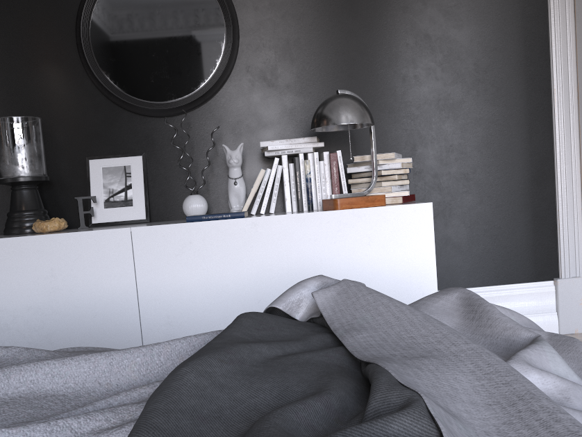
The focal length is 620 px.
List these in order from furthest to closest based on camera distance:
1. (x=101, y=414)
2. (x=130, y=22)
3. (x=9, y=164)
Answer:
(x=130, y=22), (x=9, y=164), (x=101, y=414)

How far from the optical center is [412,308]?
46.7 inches

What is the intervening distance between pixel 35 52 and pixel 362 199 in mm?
2054

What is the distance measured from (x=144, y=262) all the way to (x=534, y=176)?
234 centimetres

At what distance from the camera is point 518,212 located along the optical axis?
3.73 metres

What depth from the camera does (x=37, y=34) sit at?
353cm

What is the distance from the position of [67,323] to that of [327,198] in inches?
58.0

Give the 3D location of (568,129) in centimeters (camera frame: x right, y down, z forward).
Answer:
(165, -53, 372)

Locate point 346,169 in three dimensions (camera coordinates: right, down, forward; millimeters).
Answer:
(326, -286, 3660)

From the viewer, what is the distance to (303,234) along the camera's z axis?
300 cm

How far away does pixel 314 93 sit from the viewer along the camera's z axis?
363 centimetres

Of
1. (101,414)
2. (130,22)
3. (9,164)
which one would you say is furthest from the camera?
(130,22)

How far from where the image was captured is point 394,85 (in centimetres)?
366

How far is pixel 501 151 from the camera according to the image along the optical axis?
3710mm

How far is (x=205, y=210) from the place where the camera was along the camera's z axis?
10.8ft

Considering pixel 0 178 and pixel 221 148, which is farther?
pixel 221 148

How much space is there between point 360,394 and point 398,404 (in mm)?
188

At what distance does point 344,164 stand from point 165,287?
4.35 ft

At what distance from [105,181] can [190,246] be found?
0.88 m

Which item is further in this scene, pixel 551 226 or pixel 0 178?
pixel 551 226

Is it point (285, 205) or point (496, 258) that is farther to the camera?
point (496, 258)

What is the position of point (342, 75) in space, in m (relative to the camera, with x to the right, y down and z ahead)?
(0.30, -0.83, 3.64)

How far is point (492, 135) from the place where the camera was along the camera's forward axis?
370 cm
